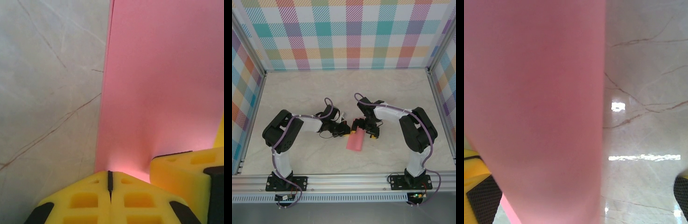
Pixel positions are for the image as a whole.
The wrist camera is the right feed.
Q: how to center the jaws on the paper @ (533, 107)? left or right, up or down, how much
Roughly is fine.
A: left 25 millimeters, up 39 millimeters
